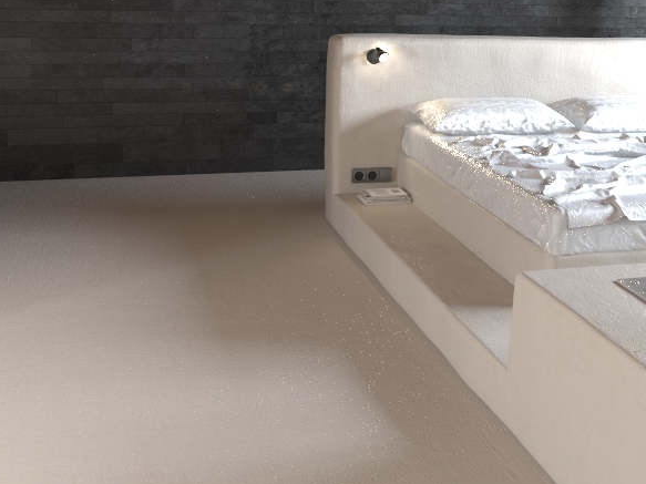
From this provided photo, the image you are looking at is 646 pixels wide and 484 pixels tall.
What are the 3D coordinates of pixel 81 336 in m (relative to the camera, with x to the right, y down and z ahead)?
(-1.01, 0.39, 4.20)

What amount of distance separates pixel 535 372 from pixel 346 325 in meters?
1.28

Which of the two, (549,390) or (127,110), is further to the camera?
(127,110)

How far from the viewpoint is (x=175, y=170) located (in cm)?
693

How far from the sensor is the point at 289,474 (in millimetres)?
3168

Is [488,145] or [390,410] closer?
[390,410]

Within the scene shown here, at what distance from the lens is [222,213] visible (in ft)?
19.8

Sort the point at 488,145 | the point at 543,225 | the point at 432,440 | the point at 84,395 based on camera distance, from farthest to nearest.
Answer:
the point at 488,145
the point at 543,225
the point at 84,395
the point at 432,440

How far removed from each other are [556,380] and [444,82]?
9.72ft

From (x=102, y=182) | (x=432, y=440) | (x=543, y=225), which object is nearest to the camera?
(x=432, y=440)

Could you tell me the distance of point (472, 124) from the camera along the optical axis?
5.31m

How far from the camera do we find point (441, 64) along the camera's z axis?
5666mm

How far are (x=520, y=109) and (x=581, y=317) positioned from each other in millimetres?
2682

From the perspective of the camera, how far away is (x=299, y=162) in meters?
7.15

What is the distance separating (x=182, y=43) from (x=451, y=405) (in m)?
3.89

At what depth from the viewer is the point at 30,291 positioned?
4.69 m

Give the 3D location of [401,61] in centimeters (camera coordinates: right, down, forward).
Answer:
(45, -104, 561)

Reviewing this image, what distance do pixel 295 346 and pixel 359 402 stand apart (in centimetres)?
57

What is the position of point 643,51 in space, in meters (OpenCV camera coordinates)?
(1.99, -1.18, 5.95)

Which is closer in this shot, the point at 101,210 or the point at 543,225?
the point at 543,225

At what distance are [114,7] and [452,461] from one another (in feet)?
14.3

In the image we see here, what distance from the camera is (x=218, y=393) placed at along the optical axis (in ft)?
12.2

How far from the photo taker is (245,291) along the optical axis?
4.74m
